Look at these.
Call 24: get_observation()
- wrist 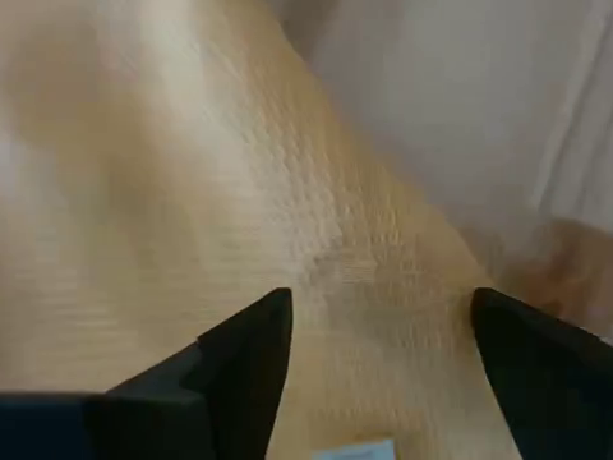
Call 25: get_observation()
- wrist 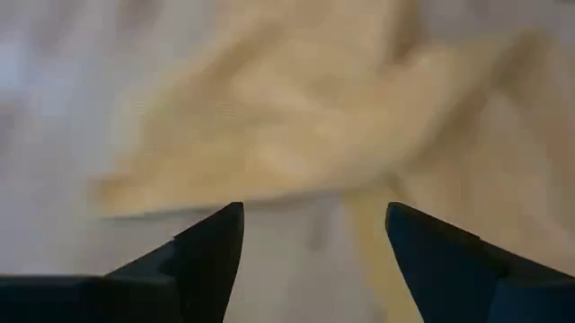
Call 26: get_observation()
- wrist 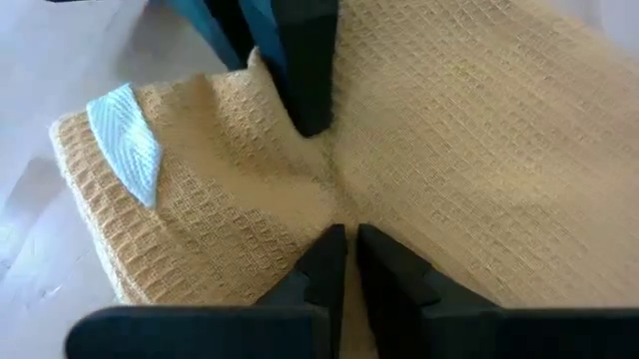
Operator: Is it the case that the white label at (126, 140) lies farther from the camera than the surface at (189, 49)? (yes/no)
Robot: No.
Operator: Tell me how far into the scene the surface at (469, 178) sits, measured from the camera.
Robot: 11.3 cm.
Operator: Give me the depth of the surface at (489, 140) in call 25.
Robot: 29.1 cm.
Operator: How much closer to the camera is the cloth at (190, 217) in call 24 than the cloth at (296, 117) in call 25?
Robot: 14.4 cm.
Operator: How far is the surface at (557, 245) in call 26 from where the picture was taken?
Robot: 10.8 cm.
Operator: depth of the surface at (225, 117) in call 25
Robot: 27.9 cm.
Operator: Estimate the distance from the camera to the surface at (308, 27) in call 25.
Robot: 29.1 cm.
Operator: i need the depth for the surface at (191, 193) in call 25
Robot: 27.1 cm.
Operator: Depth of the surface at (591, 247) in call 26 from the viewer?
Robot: 10.9 cm.
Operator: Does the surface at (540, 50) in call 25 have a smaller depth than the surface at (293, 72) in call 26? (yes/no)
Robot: No.
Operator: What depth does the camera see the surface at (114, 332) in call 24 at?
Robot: 13.7 cm.
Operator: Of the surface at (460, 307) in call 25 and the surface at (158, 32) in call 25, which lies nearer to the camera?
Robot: The surface at (460, 307) in call 25.
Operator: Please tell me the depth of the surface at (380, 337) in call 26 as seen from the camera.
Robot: 8.1 cm.
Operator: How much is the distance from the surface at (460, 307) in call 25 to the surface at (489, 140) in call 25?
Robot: 28.1 cm.
